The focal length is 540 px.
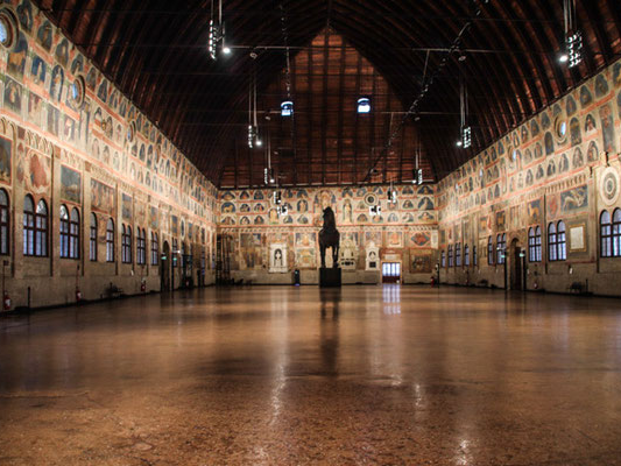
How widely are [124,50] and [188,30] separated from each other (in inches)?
179

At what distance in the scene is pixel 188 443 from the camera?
4.14m

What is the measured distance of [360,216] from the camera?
59264 millimetres

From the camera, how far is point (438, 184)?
5745 centimetres

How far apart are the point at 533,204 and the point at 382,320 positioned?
23098mm

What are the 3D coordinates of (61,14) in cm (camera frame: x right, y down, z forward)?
(-954, -836, 2091)

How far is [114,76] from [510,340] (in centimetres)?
2391

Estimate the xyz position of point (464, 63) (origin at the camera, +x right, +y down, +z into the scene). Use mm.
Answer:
(9912, -10922, 34595)

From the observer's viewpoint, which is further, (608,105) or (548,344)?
(608,105)

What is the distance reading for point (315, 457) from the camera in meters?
3.80

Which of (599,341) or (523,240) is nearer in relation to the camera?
(599,341)

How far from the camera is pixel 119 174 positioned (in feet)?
94.4

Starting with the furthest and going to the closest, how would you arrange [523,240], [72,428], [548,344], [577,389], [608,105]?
[523,240] → [608,105] → [548,344] → [577,389] → [72,428]

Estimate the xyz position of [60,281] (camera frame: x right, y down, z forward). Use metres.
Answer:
(-9.97, 1.92, 21.75)

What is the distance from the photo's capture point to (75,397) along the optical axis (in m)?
5.65

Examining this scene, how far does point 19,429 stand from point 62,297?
62.1 ft

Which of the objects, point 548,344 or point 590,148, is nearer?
point 548,344

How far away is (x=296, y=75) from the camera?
47884 mm

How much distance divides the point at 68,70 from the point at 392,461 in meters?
22.9

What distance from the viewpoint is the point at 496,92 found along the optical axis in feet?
114

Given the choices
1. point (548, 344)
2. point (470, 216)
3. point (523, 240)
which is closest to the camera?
point (548, 344)

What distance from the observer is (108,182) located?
1072 inches

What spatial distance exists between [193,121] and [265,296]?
17.8m
